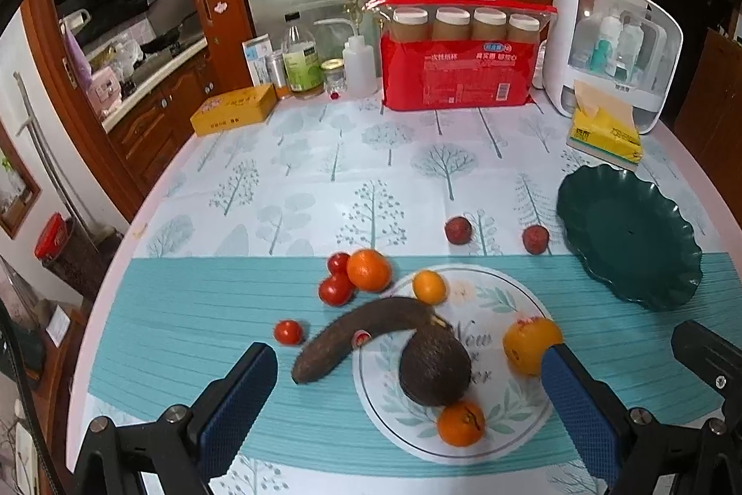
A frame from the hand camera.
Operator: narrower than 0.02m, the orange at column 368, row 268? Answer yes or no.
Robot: No
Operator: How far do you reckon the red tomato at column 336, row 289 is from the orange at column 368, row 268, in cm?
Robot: 3.8cm
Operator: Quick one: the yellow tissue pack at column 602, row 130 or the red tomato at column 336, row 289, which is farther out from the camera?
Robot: The yellow tissue pack
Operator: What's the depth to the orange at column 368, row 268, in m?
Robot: 0.304m
